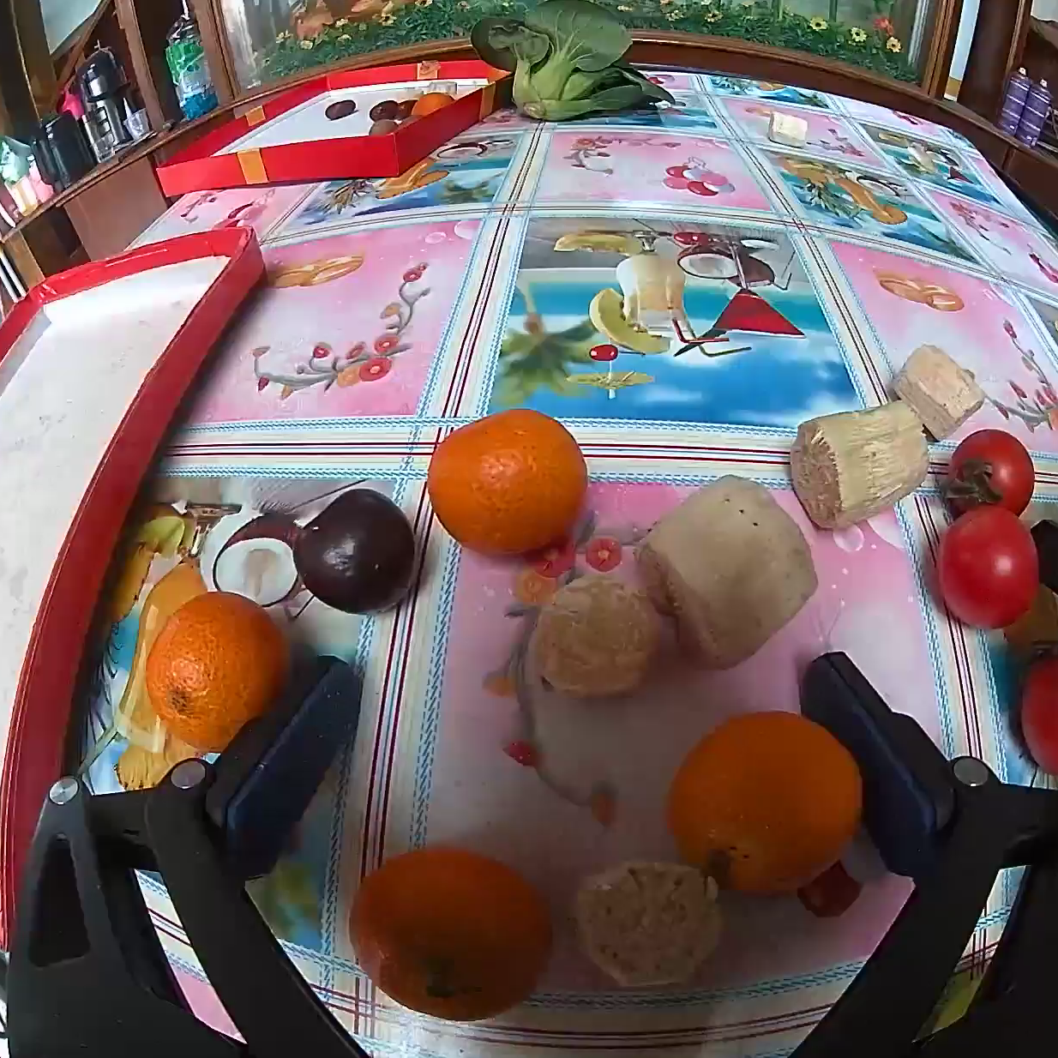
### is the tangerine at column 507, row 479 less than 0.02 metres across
no

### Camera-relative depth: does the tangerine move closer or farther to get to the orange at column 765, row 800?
closer

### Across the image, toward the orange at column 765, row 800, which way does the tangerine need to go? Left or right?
right

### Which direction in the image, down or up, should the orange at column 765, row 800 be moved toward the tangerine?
up

